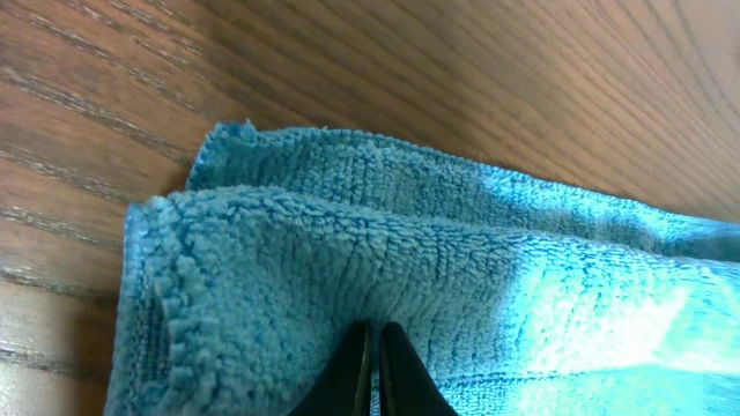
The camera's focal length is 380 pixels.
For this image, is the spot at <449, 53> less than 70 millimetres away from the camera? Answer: no
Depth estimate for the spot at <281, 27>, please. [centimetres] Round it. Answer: Somewhere near 9 centimetres.
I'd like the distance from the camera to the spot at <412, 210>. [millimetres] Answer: Around 106 millimetres.
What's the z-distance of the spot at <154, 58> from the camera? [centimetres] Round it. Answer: 8 centimetres from the camera.
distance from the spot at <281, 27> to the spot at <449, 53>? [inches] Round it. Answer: It comes to 2 inches.
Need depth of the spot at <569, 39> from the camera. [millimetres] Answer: Close to 144 millimetres.
